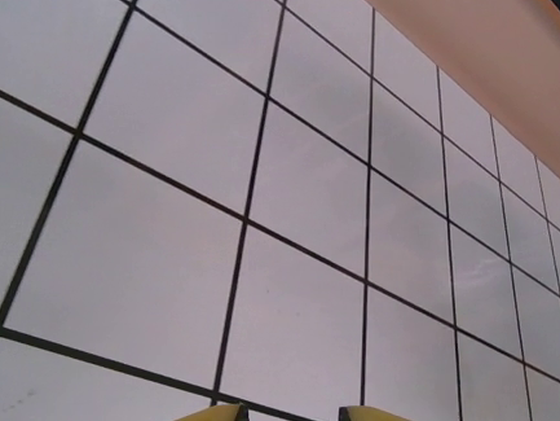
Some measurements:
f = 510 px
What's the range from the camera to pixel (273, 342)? 272 millimeters
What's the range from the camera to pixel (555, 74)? 585 millimeters
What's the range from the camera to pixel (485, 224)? 486 millimeters
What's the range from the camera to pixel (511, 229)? 519 millimeters
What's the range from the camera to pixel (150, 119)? 280 millimeters
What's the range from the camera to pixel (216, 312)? 257 millimeters
